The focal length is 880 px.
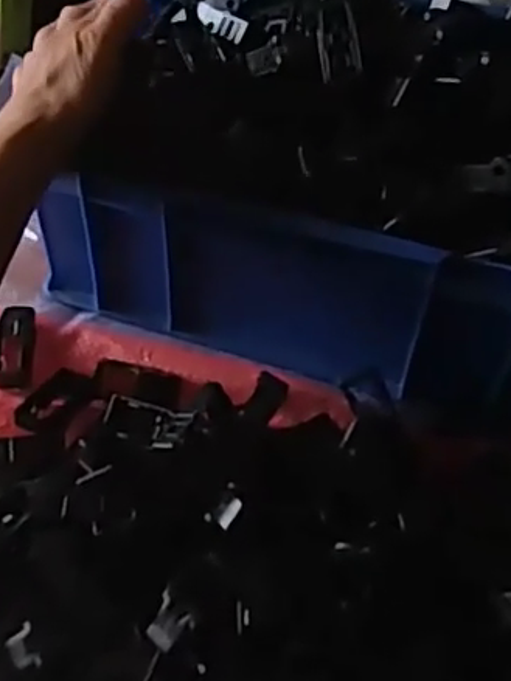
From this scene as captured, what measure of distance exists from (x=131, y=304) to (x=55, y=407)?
0.092m

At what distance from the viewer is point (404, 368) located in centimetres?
50.6

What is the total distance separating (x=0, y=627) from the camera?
0.421 metres

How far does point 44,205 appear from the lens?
0.519 metres

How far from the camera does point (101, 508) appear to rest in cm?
44.9

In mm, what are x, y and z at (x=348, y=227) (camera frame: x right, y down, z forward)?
(48, -60, 450)

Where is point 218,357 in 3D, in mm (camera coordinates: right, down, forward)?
(-23, 8, 529)

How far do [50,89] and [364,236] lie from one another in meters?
0.174

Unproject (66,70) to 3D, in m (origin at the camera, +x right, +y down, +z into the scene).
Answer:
(-0.093, -0.133, 0.412)

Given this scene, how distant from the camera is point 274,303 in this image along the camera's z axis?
519mm

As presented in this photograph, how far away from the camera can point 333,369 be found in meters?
0.529

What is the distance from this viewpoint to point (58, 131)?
411mm

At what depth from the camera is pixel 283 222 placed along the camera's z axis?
1.541 ft

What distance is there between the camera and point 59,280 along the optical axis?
0.562 m

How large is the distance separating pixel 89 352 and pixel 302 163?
17.4cm
